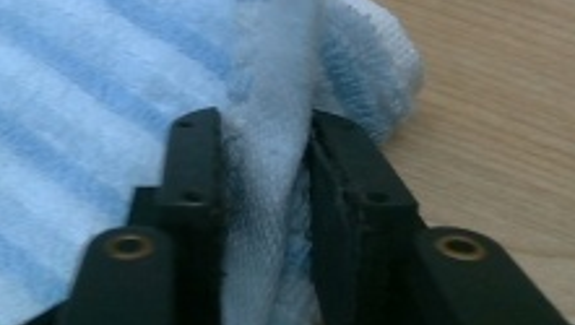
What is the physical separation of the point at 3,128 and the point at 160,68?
3.3 cm

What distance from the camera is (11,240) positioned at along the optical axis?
3.86 inches

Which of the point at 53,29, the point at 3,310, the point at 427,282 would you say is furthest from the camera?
the point at 53,29

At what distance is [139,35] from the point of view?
0.374 ft

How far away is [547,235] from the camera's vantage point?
0.365 feet

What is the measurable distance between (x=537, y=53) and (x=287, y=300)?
0.08 m

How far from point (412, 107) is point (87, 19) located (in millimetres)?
71

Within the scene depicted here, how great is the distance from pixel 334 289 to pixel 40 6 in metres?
0.09

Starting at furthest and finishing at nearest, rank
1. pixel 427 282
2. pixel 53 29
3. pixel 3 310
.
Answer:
pixel 53 29
pixel 3 310
pixel 427 282

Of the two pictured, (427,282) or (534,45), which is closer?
(427,282)

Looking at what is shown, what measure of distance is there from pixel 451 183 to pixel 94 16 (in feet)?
0.27

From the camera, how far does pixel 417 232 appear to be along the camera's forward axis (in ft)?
0.24

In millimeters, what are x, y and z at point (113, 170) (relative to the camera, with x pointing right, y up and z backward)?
(-33, -2, -104)

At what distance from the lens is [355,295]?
0.07 metres

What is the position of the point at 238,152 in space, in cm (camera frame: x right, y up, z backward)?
(-0.8, 0.2, -8.7)

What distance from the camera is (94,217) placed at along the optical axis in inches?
3.95

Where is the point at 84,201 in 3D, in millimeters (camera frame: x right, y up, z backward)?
(-38, -7, -101)

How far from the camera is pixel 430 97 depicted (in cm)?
12.4

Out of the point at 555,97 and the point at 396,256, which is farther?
the point at 555,97

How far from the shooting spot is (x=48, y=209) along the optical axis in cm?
10.1

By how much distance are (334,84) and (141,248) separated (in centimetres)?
4.5

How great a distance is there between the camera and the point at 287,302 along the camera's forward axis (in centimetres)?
8.5

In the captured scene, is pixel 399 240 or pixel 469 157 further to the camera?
pixel 469 157
